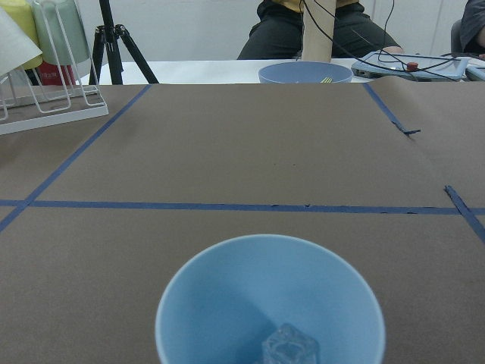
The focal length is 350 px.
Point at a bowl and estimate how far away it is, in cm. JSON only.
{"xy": [250, 284], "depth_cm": 16.1}
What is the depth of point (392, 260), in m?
0.259
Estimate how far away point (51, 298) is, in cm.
23.9
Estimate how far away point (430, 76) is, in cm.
94.0
